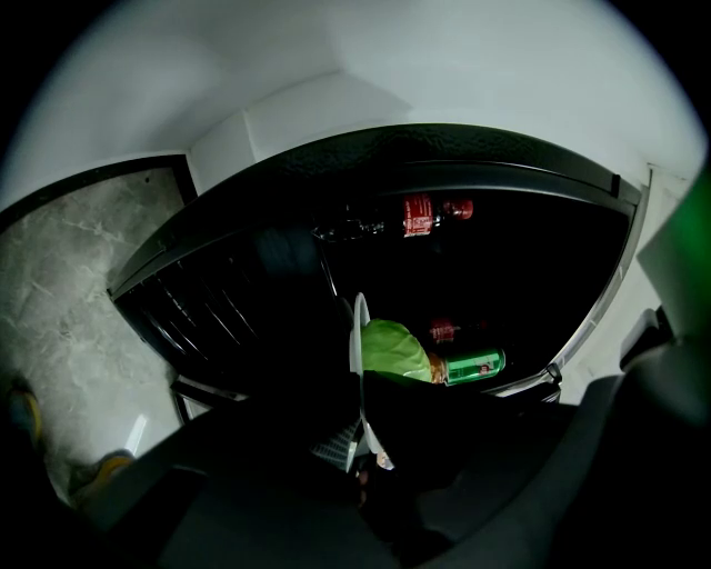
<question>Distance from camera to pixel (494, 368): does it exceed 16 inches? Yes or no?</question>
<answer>no</answer>
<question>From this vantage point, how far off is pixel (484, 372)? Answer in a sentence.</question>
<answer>The depth at pixel (484, 372) is 7.9 inches.</answer>
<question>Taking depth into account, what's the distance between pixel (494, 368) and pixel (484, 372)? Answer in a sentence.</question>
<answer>Pixel (494, 368) and pixel (484, 372) sit about 0.8 inches from each other.</answer>
